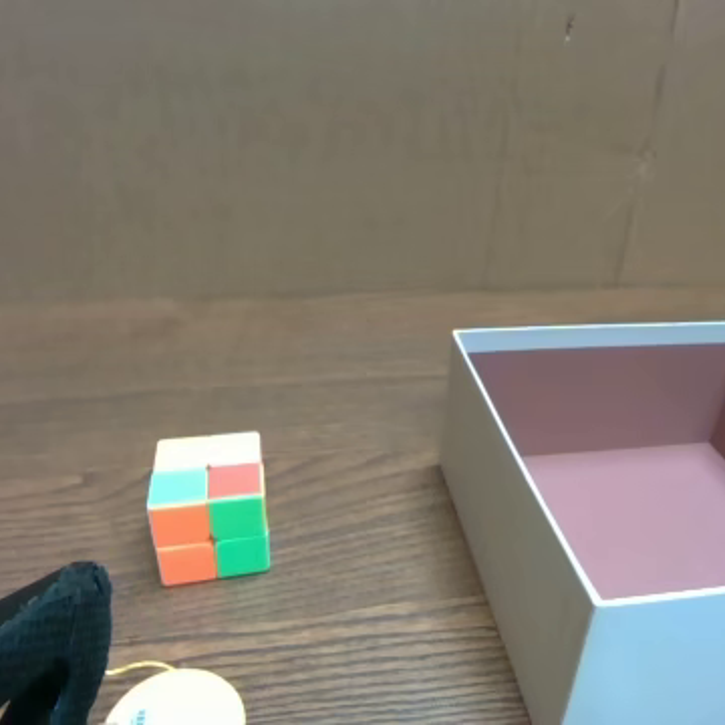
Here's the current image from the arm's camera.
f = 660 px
Question: Is the cube at [204, 506] wider than 2 centimeters across? Reply YES or NO.
Answer: YES.

Question: Measured against the box at [669, 466], does the cube at [204, 506] sit left or right in the frame?
Answer: left

Question: If the robot picked up the cube at [204, 506] and set it down at the box at [669, 466], would the object move farther from the camera or closer to the camera?
Answer: farther

